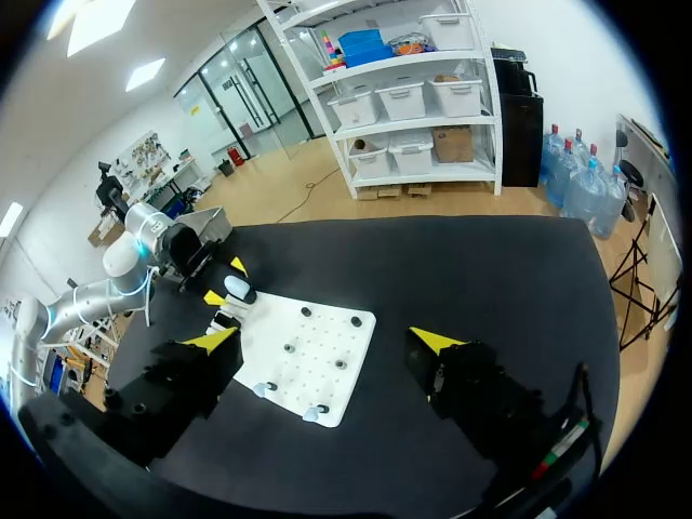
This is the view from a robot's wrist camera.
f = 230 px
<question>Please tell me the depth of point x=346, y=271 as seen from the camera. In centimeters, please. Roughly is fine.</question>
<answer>Roughly 36 centimeters from the viewpoint.</answer>
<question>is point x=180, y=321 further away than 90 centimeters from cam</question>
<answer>No.</answer>
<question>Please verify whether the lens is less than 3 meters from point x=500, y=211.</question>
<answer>Yes.</answer>
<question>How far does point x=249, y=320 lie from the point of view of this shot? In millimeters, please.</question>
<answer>Maybe 361 millimeters.</answer>
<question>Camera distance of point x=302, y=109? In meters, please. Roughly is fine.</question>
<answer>Around 3.06 meters.</answer>
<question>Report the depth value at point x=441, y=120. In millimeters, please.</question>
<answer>About 1073 millimeters from the camera.</answer>
